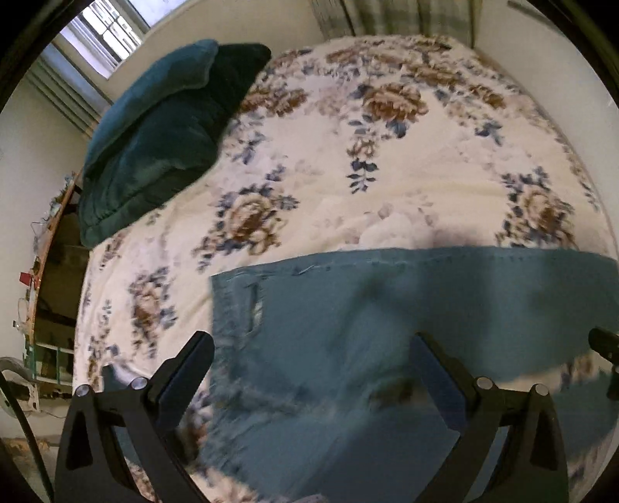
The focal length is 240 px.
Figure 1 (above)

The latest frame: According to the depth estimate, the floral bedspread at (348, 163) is 400 mm from the camera.
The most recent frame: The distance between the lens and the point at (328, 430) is 257 mm.
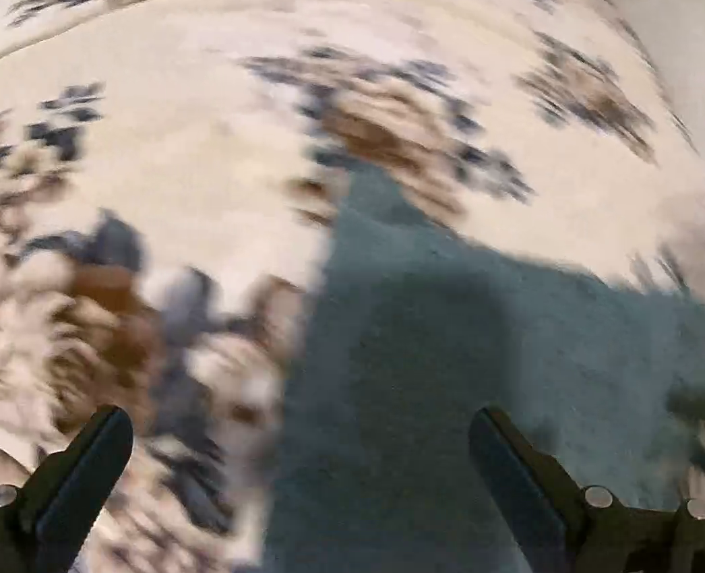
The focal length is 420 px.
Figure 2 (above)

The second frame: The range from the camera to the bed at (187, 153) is 262 mm.
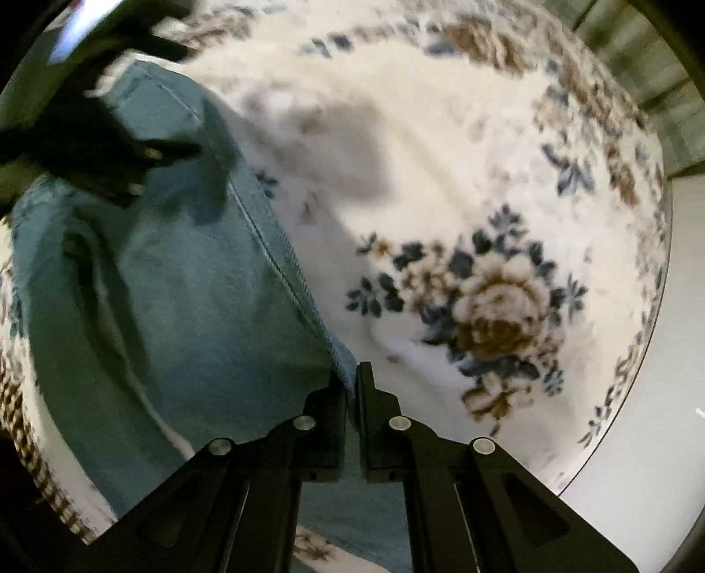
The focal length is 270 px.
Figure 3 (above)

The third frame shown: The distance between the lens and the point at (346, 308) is 124 mm.
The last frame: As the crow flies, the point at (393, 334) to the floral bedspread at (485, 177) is 90 mm.
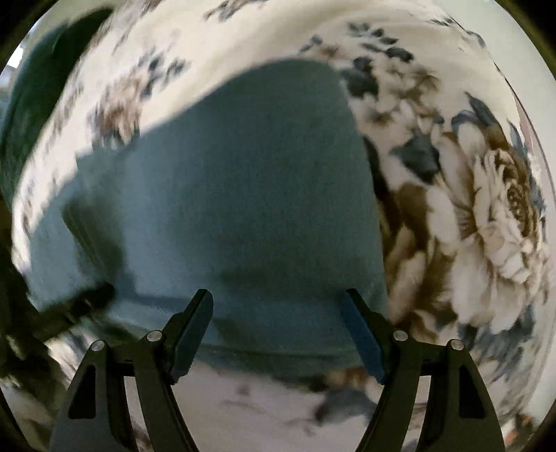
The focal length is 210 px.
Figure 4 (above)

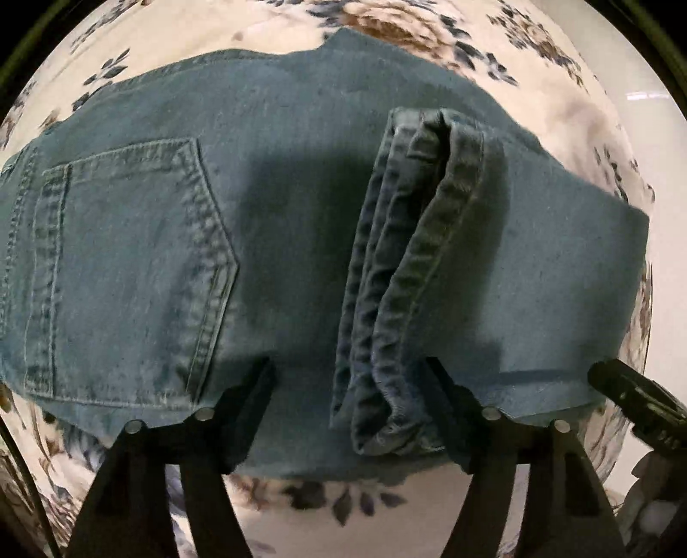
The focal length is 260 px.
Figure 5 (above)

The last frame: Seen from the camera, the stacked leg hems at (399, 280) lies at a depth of 99 mm.
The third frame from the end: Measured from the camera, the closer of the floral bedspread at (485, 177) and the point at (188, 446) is the floral bedspread at (485, 177).
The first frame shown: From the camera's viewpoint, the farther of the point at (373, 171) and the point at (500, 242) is the point at (373, 171).
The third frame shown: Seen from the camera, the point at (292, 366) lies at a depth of 120 mm.
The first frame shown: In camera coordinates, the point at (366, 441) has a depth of 236 mm.
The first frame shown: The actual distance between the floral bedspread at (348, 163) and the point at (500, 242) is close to 296 mm.
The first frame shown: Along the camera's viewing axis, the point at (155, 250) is 496 mm out.
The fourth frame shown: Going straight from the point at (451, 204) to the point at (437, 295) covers 64 mm.
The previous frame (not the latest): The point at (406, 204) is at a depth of 118 mm.
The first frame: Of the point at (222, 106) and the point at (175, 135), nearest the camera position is the point at (175, 135).
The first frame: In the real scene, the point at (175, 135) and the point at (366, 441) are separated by 709 mm, point to point.
